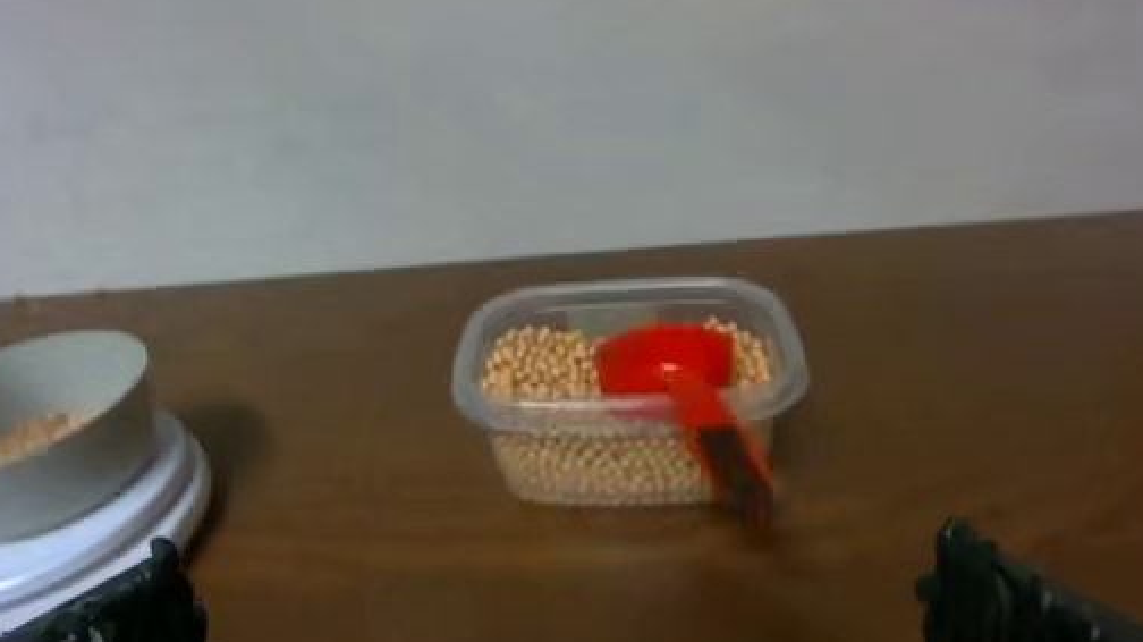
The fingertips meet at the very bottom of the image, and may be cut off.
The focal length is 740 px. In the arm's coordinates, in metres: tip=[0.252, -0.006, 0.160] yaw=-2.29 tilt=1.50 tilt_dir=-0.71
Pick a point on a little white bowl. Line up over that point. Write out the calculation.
Little white bowl: at (17, 493)
Spot straight below the gripper: below the picture
Gap right in the picture ≈ -0.228 m
Gap up in the picture ≈ 0.165 m
Picture right, in the arm's axes = (cos(yaw), sin(yaw)) = (cos(-2.29), sin(-2.29)) = (-0.659, -0.752)
Picture up, in the arm's axes = (-sin(yaw), cos(yaw)) = (0.752, -0.659)
Move = gap right × picture right + gap up × picture up = -0.228 × (-0.659, -0.752) + 0.165 × (0.752, -0.659) = (0.274, 0.063) m
Target = tip + move = (0.252, -0.006) + (0.274, 0.063) = (0.526, 0.057) m
Length of the move = √(0.274² + 0.063²) = 0.281 m
Lined up to begin with (within 0.02 m)? 0.281 ≥ 0.02, so no
